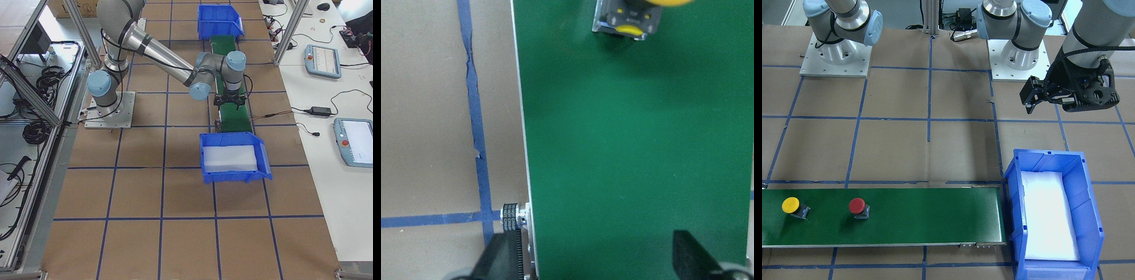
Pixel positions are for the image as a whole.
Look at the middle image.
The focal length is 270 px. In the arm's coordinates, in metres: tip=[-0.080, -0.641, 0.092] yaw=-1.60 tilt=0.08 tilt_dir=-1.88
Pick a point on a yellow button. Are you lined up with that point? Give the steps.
Yellow button: pixel (630, 29)
Where the gripper would land: (584, 224)
Error right in the image ≈ 0.022 m
Error up in the image ≈ 0.117 m
Image right, in the arm's axes = (cos(yaw), sin(yaw)) = (cos(-1.60), sin(-1.60)) = (-0.029, -1.000)
Image up, in the arm's axes = (-sin(yaw), cos(yaw)) = (1.000, -0.029)
Move = error right × image right + error up × image up = 0.022 × (-0.029, -1.000) + 0.117 × (1.000, -0.029) = (0.116, -0.025) m
New position = tip + move = (-0.080, -0.641) + (0.116, -0.025) = (0.036, -0.666) m
Length of the move = √(0.116² + (-0.025)²) = 0.119 m
Lined up (within 0.02 m)? 0.119 ≥ 0.02, so no
